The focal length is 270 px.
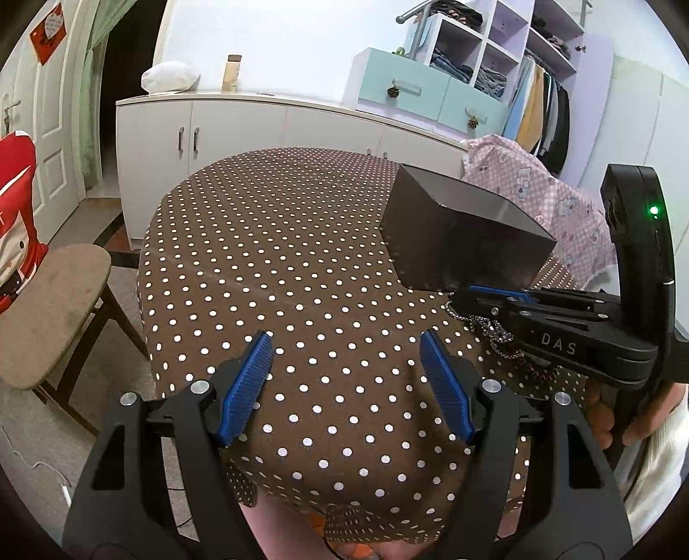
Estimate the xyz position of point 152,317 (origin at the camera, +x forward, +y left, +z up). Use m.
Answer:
(0.114, 0.104, -0.028)

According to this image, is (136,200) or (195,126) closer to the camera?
(195,126)

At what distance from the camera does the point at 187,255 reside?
0.158m

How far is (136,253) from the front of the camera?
1049mm

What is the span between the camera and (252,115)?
2.673 feet

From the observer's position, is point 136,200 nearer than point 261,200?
No

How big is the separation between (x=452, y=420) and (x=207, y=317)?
4.84 inches

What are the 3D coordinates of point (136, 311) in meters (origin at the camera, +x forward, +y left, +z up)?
(0.819, 0.851, -0.185)

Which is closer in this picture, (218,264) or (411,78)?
(218,264)

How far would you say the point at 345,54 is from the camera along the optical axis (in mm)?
1039

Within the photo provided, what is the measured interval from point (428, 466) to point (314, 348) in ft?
0.267

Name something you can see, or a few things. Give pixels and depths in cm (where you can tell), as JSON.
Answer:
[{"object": "pink checked cloth", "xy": [538, 194], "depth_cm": 71.9}, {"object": "chain", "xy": [495, 332]}, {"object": "wooden stool", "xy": [48, 310]}]

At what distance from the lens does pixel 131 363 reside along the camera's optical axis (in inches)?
25.10

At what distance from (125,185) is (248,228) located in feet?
3.789

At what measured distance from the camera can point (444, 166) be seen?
1.043m

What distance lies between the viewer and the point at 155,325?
111 millimetres

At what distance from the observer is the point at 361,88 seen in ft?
2.903

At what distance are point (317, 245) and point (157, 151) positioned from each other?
1045 millimetres
